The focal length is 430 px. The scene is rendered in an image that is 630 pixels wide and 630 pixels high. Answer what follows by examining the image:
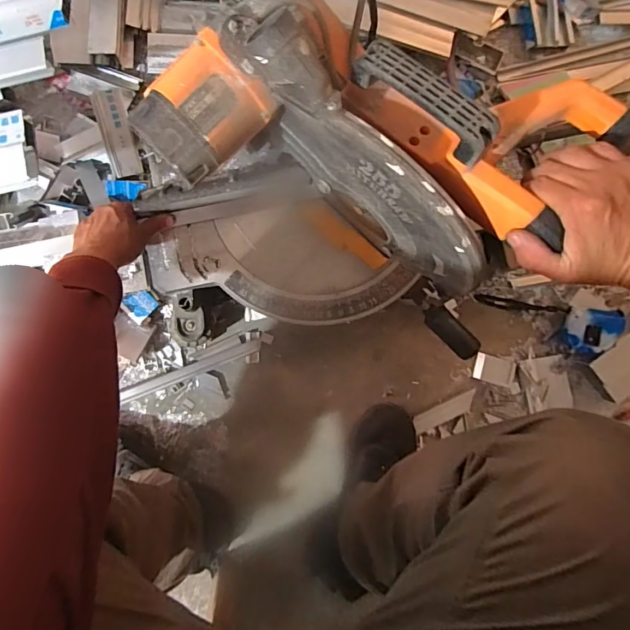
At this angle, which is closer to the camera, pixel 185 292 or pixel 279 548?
pixel 185 292

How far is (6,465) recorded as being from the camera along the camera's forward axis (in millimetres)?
253

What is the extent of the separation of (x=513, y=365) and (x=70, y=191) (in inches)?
30.46

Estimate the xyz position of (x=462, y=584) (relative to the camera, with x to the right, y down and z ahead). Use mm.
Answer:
(116, 218, 423)

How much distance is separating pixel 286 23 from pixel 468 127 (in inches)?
6.38

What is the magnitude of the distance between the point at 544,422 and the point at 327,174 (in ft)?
0.978

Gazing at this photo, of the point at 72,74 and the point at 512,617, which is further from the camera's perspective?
the point at 72,74

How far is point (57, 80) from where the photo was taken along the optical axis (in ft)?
2.127

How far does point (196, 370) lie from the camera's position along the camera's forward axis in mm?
718

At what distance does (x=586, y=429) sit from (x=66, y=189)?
72.0 cm

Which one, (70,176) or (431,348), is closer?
(70,176)

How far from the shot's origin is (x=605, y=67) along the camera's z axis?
750 millimetres

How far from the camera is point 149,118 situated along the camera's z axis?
35.2cm

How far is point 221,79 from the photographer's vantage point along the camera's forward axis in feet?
1.172

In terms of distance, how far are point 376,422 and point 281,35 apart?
57.3 cm

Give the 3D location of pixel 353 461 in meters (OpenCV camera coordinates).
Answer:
(0.050, 0.215, 0.722)

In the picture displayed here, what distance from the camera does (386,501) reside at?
597 millimetres

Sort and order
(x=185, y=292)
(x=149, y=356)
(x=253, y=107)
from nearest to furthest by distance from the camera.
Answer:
(x=253, y=107)
(x=185, y=292)
(x=149, y=356)

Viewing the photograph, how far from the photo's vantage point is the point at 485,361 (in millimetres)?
772

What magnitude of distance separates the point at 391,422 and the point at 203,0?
0.779 metres

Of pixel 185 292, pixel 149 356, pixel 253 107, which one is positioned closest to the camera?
pixel 253 107

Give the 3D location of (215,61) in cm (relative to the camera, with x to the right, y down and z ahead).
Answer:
(-9.1, -23.0, 35.1)

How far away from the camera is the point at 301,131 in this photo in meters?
0.409
